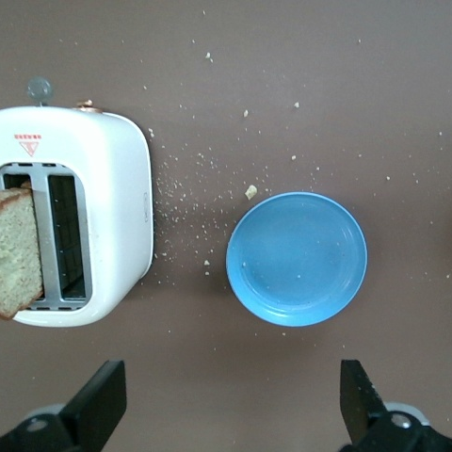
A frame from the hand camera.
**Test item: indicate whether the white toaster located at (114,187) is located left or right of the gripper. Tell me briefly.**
Left.

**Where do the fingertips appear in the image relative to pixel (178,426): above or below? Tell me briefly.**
The fingertips appear above pixel (178,426) in the image.

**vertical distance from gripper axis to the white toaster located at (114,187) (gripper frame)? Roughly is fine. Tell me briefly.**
9 cm up relative to the gripper axis.

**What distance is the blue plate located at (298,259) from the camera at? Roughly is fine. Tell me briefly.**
53 cm, roughly.

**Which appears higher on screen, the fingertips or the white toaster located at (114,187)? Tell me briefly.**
The white toaster located at (114,187) is higher in the photo.

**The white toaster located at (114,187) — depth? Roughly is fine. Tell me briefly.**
Approximately 36 cm.

